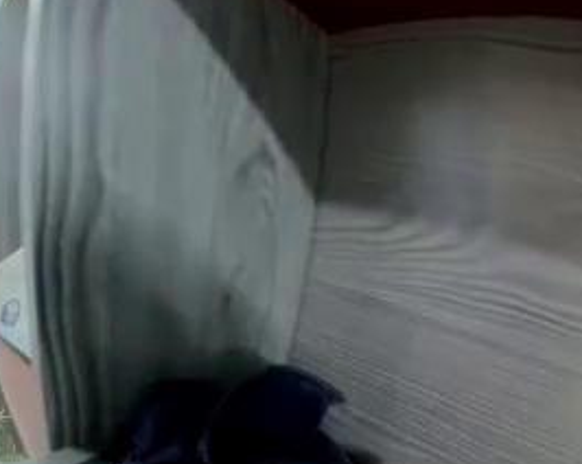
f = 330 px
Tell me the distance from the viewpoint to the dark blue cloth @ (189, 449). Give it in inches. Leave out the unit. 3.1
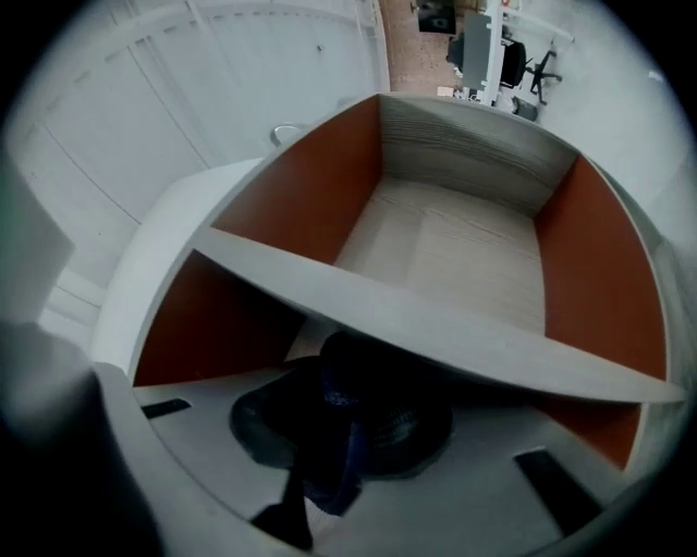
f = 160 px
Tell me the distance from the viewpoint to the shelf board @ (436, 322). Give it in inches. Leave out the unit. 1.1
